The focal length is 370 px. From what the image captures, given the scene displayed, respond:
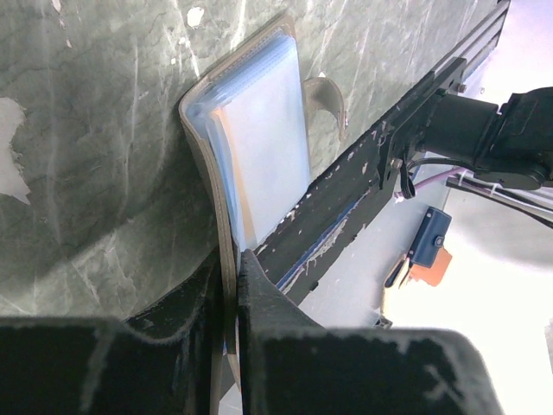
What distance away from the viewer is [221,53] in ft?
0.51

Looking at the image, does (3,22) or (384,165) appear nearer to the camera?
(3,22)

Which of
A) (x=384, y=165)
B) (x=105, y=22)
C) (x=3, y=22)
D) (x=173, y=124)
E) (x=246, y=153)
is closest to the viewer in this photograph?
(x=3, y=22)

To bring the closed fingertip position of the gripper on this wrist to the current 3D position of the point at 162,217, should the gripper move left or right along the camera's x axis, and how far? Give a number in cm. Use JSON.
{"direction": "left", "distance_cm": 3.4}

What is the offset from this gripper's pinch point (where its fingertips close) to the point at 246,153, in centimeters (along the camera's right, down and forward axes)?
(0.3, -4.4, 2.6)

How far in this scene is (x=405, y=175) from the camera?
1.215 feet

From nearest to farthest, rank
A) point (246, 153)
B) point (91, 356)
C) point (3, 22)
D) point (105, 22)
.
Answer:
point (91, 356)
point (3, 22)
point (105, 22)
point (246, 153)

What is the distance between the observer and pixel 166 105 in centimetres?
14.3

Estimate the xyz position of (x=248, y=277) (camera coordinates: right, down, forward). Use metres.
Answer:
(-0.008, 0.020, 0.108)

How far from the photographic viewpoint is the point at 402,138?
0.37m

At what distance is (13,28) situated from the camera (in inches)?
3.69

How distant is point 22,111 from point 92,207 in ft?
0.14

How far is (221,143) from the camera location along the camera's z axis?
15.5 cm

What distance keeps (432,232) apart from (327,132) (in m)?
0.50

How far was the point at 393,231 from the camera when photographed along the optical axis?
21.15 inches

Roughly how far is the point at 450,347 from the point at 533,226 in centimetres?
109.5

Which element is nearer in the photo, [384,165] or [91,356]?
[91,356]

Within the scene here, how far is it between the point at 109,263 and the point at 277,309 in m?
0.10

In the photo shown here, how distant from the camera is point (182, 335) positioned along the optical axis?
0.06 m

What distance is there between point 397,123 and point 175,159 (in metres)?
0.25

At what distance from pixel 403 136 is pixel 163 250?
27.8cm

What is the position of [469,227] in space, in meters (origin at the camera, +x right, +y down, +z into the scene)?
(0.509, 0.054, 1.024)

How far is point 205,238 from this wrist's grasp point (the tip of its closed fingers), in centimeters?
5.4

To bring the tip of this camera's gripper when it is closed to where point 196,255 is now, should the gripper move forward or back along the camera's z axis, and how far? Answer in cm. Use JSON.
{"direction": "forward", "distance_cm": 4.8}

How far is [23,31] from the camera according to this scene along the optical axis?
96 millimetres

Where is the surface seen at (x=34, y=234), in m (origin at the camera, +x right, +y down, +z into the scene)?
(-0.082, 0.009, 0.120)

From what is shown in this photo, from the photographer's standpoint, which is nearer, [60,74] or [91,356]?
[91,356]
